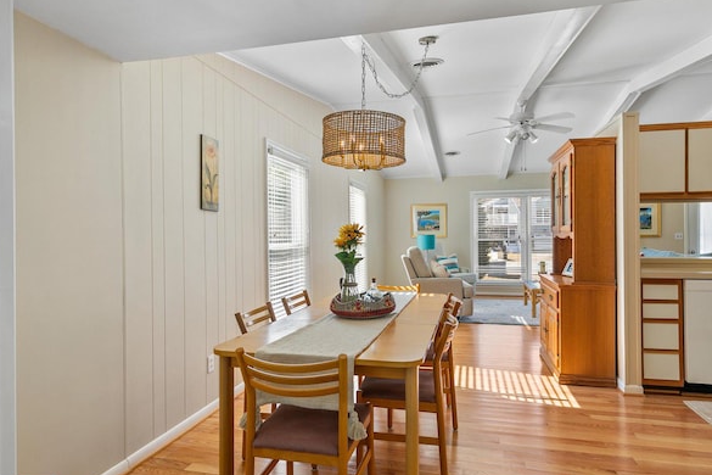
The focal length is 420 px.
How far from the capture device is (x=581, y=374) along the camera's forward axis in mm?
3362

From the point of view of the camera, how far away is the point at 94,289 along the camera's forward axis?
2.06 metres

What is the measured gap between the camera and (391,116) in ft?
9.25

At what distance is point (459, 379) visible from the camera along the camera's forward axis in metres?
3.51

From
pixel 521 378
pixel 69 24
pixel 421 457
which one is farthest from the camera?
pixel 521 378

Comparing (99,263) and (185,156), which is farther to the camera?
(185,156)

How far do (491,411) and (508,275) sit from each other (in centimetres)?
601

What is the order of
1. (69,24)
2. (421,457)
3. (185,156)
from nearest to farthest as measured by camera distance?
1. (69,24)
2. (421,457)
3. (185,156)

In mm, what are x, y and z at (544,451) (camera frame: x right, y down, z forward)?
(1077, 1218, 2341)

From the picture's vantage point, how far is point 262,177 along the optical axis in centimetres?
366

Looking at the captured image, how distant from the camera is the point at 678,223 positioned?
6.79 m

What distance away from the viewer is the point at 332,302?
256 centimetres

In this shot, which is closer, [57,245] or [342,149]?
[57,245]

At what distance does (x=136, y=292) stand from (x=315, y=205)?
2.65 meters

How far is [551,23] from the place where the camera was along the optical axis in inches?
111

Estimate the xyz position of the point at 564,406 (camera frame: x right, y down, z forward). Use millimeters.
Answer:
(1500, 1215, 2961)

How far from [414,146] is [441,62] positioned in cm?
306

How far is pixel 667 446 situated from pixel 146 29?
3.52 metres

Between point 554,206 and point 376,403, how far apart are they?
3124mm

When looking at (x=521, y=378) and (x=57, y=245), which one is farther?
(x=521, y=378)

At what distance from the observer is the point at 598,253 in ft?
11.1

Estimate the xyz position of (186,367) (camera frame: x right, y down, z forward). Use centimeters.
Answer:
(-111, 85, 273)

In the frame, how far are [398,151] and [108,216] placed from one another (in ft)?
5.94
